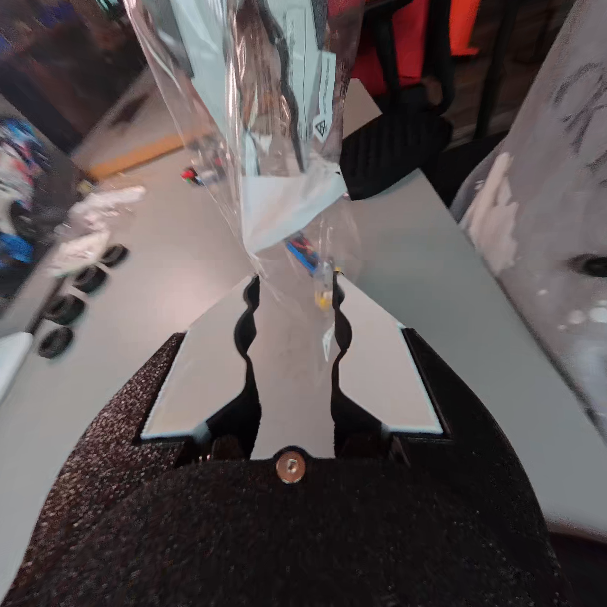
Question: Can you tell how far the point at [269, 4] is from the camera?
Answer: approximately 117 mm

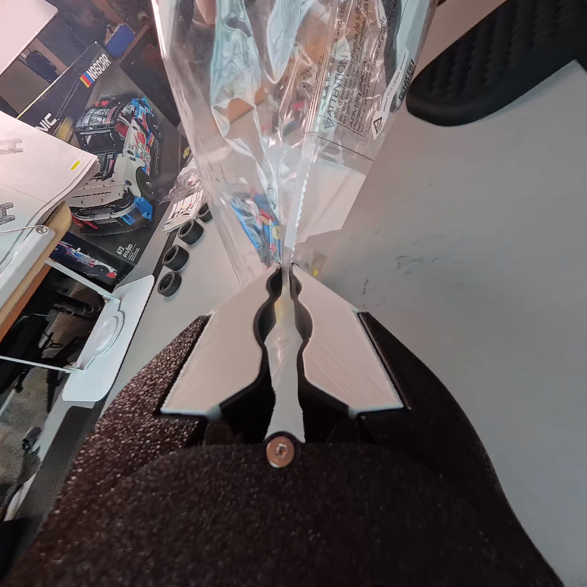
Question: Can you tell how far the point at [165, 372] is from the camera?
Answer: approximately 73 mm

